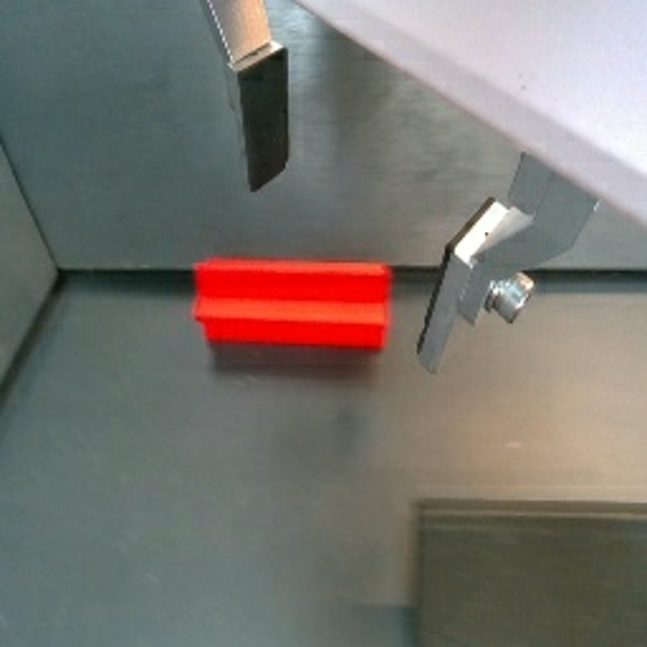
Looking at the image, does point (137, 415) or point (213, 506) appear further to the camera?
point (137, 415)

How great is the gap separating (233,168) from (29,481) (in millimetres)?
161

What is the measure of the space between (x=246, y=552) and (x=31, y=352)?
15.7cm

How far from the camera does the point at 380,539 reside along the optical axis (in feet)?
0.544

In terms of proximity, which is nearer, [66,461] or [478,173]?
[66,461]

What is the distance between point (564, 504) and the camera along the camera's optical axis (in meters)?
0.135

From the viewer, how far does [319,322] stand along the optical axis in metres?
0.202

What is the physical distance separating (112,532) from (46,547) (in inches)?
1.08

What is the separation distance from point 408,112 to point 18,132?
238mm

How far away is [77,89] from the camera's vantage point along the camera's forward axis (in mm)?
239

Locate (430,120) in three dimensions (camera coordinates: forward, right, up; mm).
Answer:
(231, 67, 91)

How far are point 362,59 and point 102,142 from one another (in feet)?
0.531

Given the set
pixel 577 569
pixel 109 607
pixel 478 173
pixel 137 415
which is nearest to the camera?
pixel 577 569

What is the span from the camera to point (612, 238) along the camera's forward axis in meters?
0.230

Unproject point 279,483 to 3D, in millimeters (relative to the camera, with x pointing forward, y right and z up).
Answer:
(180, -17, -54)

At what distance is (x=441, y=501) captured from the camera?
0.447ft

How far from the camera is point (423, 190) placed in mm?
232

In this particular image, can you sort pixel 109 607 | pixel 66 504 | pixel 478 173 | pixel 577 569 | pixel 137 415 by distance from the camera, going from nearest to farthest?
pixel 577 569 → pixel 109 607 → pixel 66 504 → pixel 137 415 → pixel 478 173

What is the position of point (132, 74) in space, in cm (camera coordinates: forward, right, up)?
(23.7, -11.1, 11.4)

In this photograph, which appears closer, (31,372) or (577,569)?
(577,569)

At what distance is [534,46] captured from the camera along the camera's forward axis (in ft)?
0.201

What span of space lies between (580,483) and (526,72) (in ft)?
0.537

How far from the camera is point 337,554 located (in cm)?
16.3
